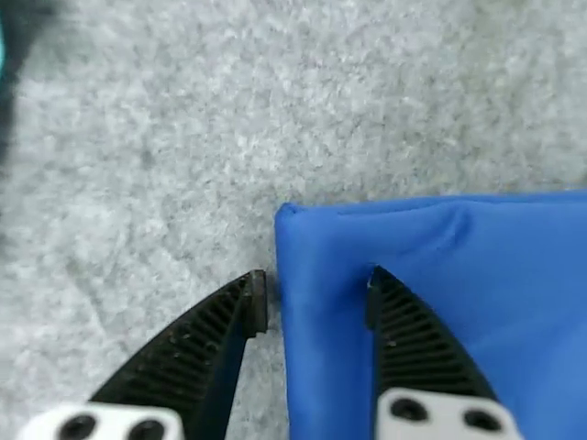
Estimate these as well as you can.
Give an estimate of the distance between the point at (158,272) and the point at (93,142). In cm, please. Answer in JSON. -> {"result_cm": 4.2}
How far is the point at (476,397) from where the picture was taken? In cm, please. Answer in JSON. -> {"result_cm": 7.7}
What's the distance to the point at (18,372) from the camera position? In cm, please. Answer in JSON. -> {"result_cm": 12.5}
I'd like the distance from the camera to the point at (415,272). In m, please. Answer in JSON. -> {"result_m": 0.127}
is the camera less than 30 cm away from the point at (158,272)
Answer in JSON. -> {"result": true}
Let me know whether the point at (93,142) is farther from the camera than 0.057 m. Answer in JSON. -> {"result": true}
